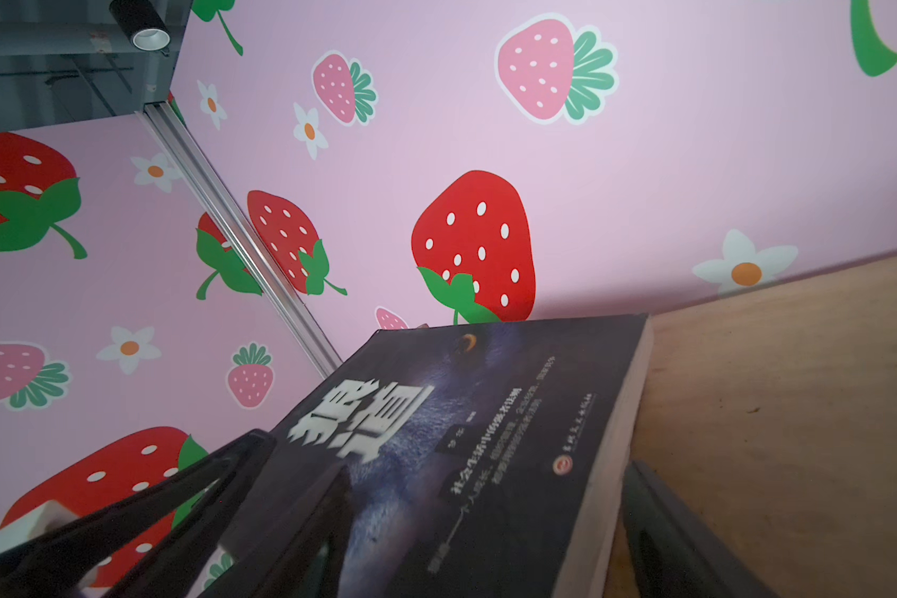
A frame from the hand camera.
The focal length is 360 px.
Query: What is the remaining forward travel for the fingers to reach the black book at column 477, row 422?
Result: 5.7 centimetres ahead.
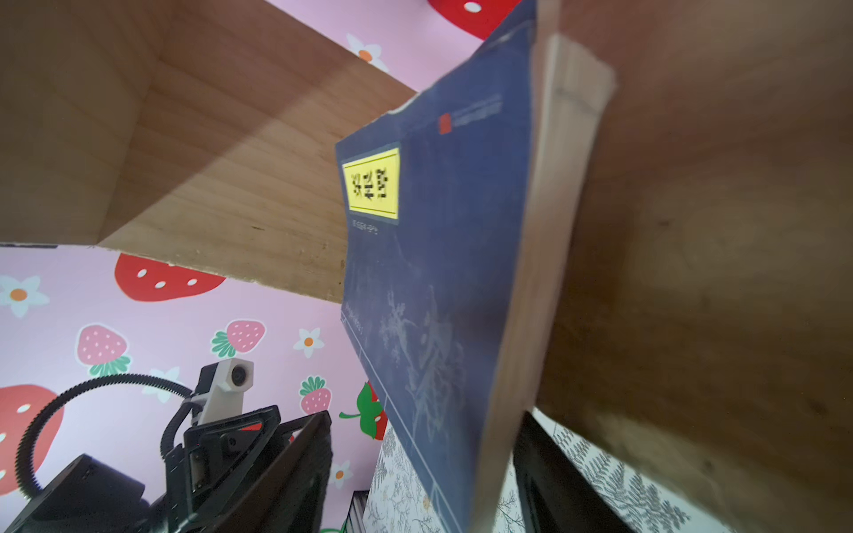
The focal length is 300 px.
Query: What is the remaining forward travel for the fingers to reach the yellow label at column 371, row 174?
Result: 11.5 centimetres ahead.
